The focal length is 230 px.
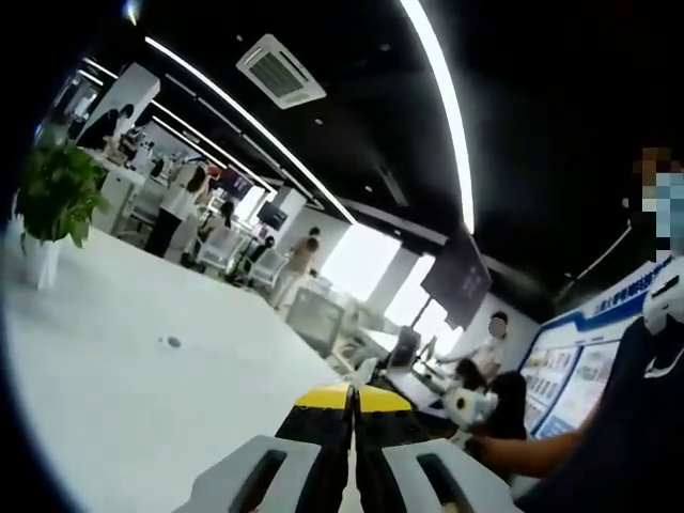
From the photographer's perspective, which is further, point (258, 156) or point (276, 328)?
point (258, 156)

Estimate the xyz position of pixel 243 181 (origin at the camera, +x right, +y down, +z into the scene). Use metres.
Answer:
(-1.603, -1.400, 2.789)

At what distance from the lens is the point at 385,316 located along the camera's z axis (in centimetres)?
458.9

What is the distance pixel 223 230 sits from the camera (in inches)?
92.48

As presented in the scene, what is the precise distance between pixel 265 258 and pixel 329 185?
251.9 centimetres

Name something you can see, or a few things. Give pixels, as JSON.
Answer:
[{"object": "plant", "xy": [53, 200]}]

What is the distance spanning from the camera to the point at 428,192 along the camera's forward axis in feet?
10.272

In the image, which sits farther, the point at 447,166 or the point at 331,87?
the point at 447,166

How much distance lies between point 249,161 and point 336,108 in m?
4.431

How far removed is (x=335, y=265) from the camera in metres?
5.523

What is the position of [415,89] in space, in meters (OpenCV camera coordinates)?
(0.557, -1.698, 1.450)

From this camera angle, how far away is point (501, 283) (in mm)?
3462

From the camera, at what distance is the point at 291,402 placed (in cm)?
55.0

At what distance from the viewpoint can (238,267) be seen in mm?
3289

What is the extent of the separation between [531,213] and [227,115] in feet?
18.362

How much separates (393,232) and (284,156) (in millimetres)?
3148

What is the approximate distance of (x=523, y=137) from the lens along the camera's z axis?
1.199 m

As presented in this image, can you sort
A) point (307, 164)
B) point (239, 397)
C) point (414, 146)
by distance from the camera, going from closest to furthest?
point (239, 397) → point (414, 146) → point (307, 164)
